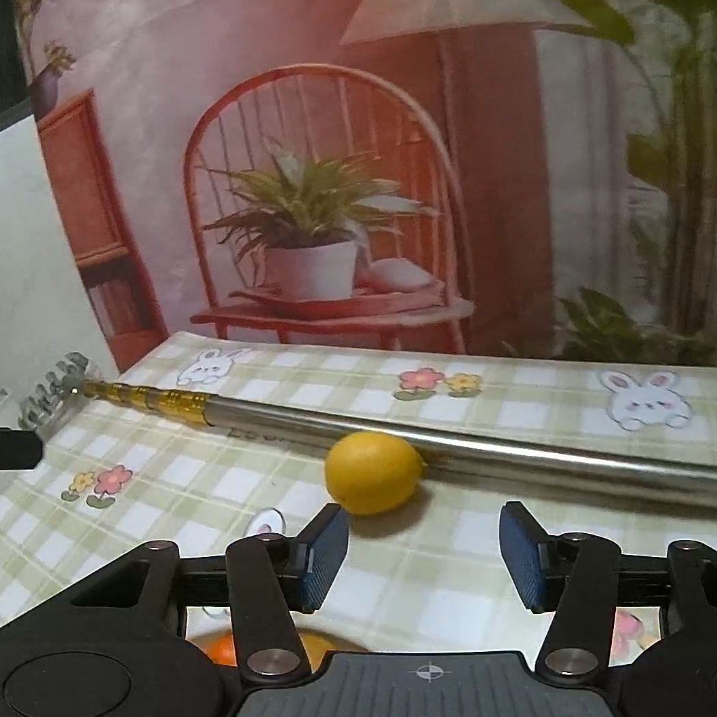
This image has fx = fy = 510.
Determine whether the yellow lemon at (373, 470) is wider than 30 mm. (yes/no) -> Yes.
